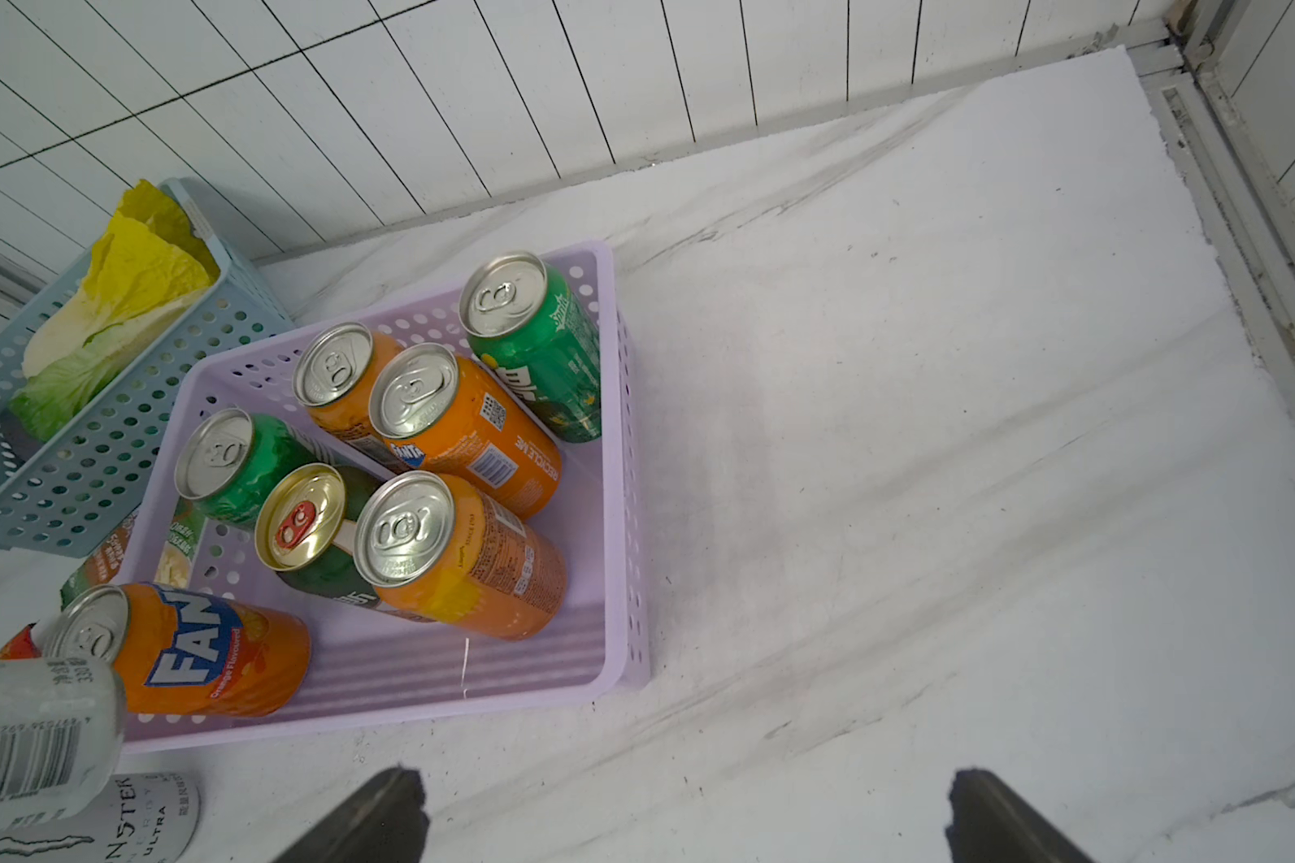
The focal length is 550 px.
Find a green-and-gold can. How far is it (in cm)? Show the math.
Position in the image: (530, 327)
Edge pixels: (505, 384), (583, 309)
Size in the image = sqrt((583 - 505)**2 + (384 - 309)**2) = 108 px
True size ~ 6.0 cm
Depth = focal length * true size / size in the image = 550 * 6.0 / 108 = 30.6 cm
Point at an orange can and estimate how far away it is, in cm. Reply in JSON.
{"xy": [449, 421], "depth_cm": 28.4}
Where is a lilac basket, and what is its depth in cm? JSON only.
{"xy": [389, 668], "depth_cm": 36.7}
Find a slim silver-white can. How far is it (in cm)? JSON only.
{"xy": [129, 834], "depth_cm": 32.8}
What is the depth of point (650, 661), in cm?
32.2
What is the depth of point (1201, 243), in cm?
33.0
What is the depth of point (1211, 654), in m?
0.26
